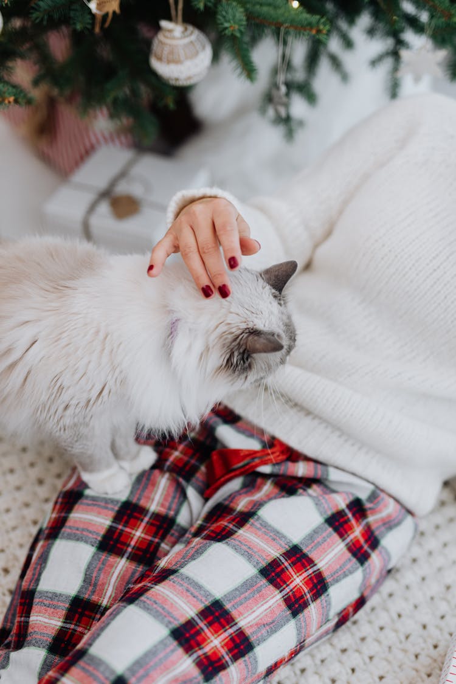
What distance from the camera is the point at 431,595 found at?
94 cm

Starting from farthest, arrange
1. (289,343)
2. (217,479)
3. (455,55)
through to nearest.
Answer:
1. (455,55)
2. (217,479)
3. (289,343)

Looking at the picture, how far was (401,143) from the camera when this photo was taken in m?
1.01

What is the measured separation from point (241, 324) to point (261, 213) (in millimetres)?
416

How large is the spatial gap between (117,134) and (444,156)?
4.07ft

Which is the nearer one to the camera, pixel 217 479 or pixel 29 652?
pixel 29 652

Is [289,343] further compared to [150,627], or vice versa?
[289,343]

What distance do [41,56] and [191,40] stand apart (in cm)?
43

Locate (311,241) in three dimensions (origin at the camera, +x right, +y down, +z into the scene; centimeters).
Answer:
(17, -21, 108)

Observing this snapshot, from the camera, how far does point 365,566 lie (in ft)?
2.77

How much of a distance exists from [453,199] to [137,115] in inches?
32.3

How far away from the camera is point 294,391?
3.05 ft

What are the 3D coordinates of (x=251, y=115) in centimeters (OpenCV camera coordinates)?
(8, -74, 172)

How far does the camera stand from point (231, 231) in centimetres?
77

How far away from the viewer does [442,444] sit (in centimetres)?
92

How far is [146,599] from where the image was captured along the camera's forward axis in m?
0.70

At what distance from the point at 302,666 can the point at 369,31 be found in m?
1.31

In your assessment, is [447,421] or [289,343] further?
[447,421]

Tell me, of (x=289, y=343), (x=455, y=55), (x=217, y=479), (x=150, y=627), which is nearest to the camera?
(x=150, y=627)

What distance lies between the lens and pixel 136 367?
0.70 m

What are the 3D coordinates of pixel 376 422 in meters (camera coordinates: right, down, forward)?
(0.26, 0.14, 0.90)

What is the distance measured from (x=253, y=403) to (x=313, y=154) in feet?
3.48

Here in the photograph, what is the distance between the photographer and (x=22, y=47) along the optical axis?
1104 mm
